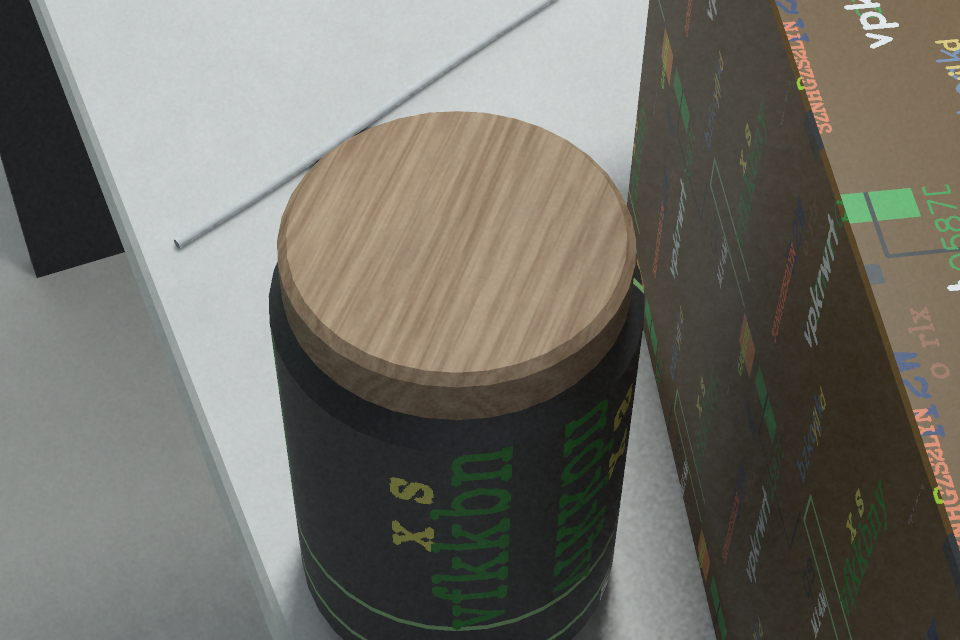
How far away does the spot at x=785, y=483 sit from the point where this was shot? Roughly is fine. Say it as you would aloud.
thirty-seven centimetres

Which is closer to where the photo was taken from, the spot at x=656, y=65 or the jar seen at x=456, y=378?
the jar seen at x=456, y=378

Report the depth value at the spot at x=777, y=387. Roughly is fine. Say it as you would aloud.
thirty-seven centimetres

Between the spot at x=721, y=419 and the spot at x=302, y=167, which is nearer the lens?
the spot at x=721, y=419

How far back from the lens is the spot at x=412, y=566? Roughly is fine. Say it as you would aloud.
forty centimetres

How far away from the viewer does the spot at x=308, y=176 sit? Roughly is fine. Say it as you would aloud.
thirty-eight centimetres

